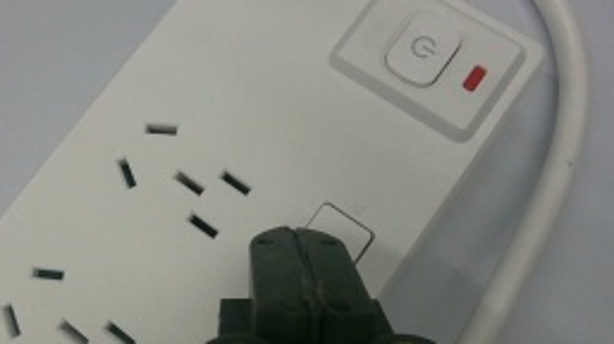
**More than 0.03 meters wide: is that true of the power button at (421,51)? Answer in JSON.**
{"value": false}

**How far would I have to move to get from the power button at (421,51) to the small red indicator at (479,72) in a straight line? [m] Answer in JSON.**
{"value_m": 0.014}

**Where along the depth axis is the small red indicator at (479,72), counting from the camera? [m] Answer in JSON.**
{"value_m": 0.120}

**What depth would a depth sensor at the camera report for the power button at (421,51)? [m] Answer in JSON.**
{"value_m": 0.122}

